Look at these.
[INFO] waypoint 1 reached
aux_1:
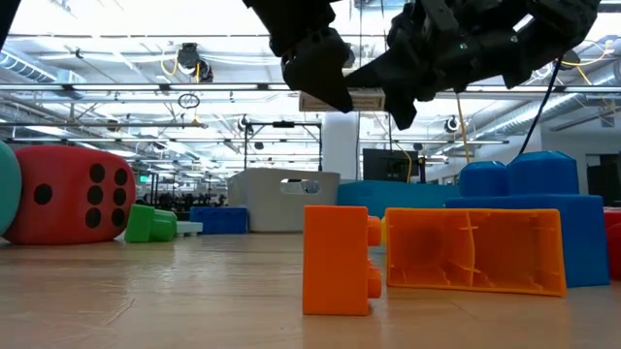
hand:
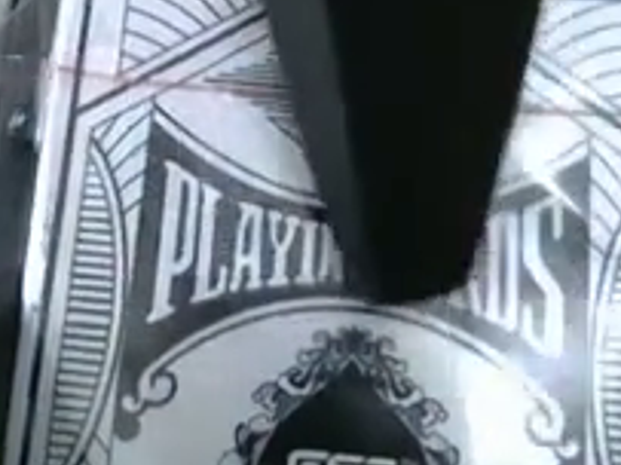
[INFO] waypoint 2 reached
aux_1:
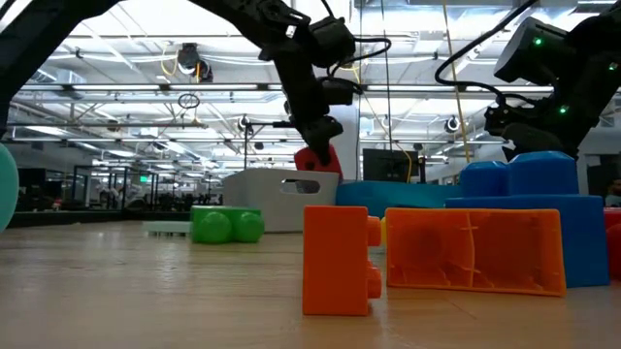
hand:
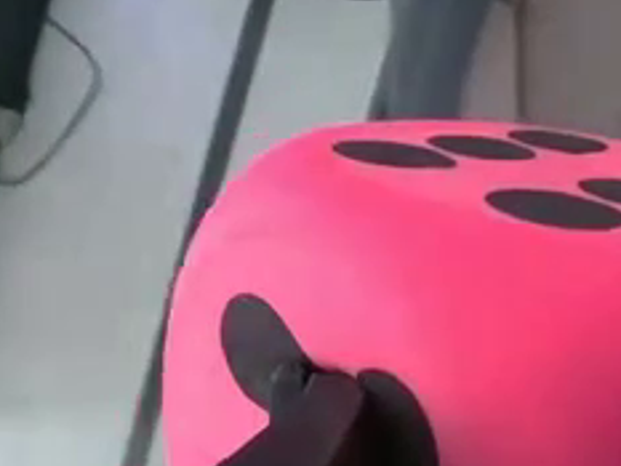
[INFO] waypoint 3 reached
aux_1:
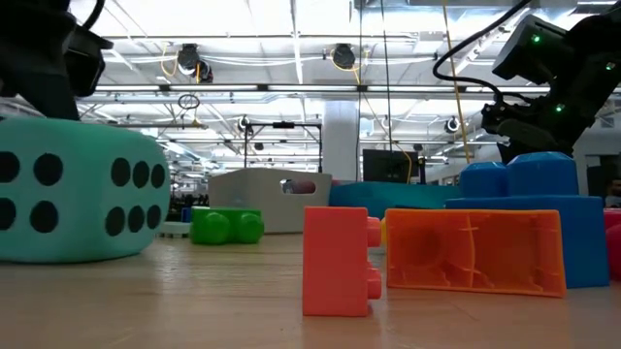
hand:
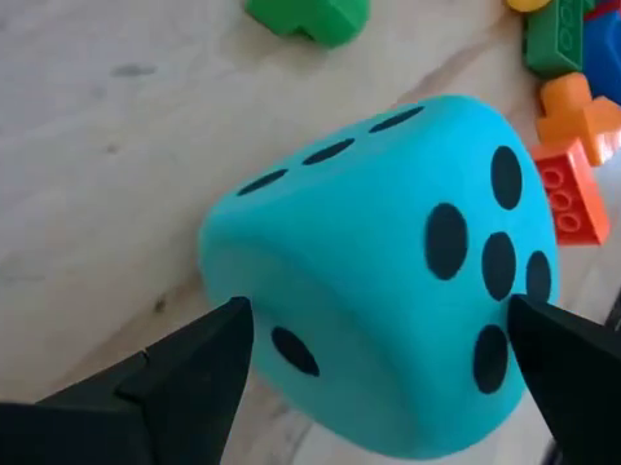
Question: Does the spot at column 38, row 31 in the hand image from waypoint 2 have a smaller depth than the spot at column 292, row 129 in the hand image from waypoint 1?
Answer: no

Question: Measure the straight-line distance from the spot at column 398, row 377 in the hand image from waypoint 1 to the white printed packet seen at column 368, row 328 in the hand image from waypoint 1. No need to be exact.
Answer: around 5 mm

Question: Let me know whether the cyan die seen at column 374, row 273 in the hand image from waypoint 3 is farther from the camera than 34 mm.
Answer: yes

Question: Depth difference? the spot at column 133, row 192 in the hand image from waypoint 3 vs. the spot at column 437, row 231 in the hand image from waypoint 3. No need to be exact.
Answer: around 54 mm

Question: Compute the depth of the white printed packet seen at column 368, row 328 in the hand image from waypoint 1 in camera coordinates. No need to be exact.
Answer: around 89 mm

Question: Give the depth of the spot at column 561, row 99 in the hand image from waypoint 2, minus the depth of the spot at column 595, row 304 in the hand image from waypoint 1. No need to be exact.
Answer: 156 mm

